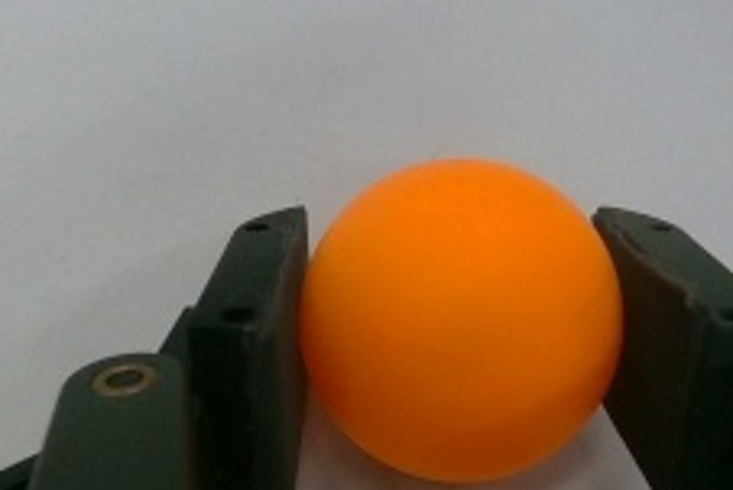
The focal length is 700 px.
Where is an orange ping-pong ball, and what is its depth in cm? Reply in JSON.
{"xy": [458, 303], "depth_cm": 8.0}
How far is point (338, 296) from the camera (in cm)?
8.5
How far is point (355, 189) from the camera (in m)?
0.119
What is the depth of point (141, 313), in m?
0.105
